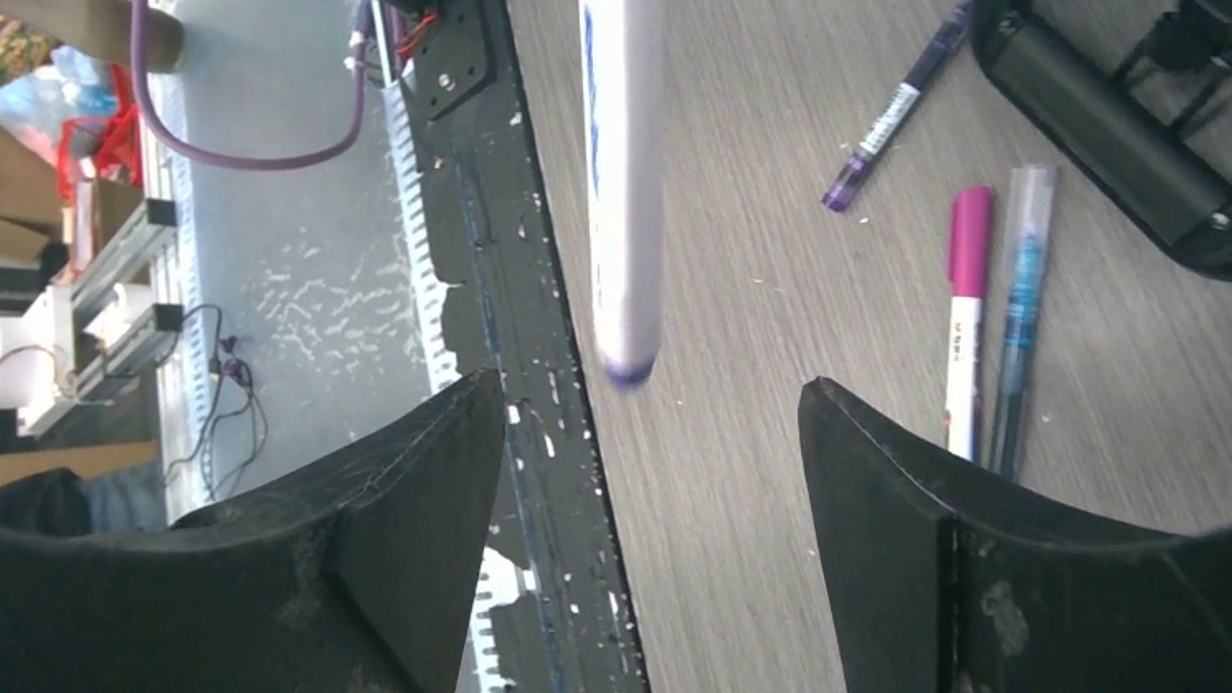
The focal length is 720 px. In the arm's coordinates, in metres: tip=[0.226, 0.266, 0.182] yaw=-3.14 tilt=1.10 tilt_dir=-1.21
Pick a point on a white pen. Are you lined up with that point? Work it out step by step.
White pen: pixel (630, 347)
Going straight down, the gripper lands at: (896, 390)
Offset right in the image ≈ 0.009 m (measured in the arm's xy plane; from this camera angle, the point appears left of the landing spot)
Offset up in the image ≈ 0.008 m
Image right, in the arm's axes = (cos(yaw), sin(yaw)) = (cos(-3.14), sin(-3.14)) = (-1.000, -0.002)
Image up, in the arm's axes = (-sin(yaw), cos(yaw)) = (0.002, -1.000)
Move = offset right × image right + offset up × image up = 0.009 × (-1.000, -0.002) + 0.008 × (0.002, -1.000) = (-0.009, -0.008) m
Goal = tip + move = (0.226, 0.266) + (-0.009, -0.008) = (0.217, 0.258) m
Length of the move = √((-0.009)² + (-0.008)²) = 0.012 m
Lined up (within 0.02 m)? 0.012 < 0.02, so yes
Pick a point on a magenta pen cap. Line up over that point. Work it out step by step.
Magenta pen cap: pixel (971, 213)
Going straight down, the gripper lands at: (896, 390)
Offset right in the image ≈ 0.034 m
Offset up in the image ≈ 0.066 m
Image right, in the arm's axes = (cos(yaw), sin(yaw)) = (cos(-3.14), sin(-3.14)) = (-1.000, -0.002)
Image up, in the arm's axes = (-sin(yaw), cos(yaw)) = (0.002, -1.000)
Move = offset right × image right + offset up × image up = 0.034 × (-1.000, -0.002) + 0.066 × (0.002, -1.000) = (-0.034, -0.066) m
Goal = tip + move = (0.226, 0.266) + (-0.034, -0.066) = (0.192, 0.200) m
Length of the move = √((-0.034)² + (-0.066)²) = 0.074 m
Lined up before moving (within 0.02 m)? 0.074 ≥ 0.02, so no
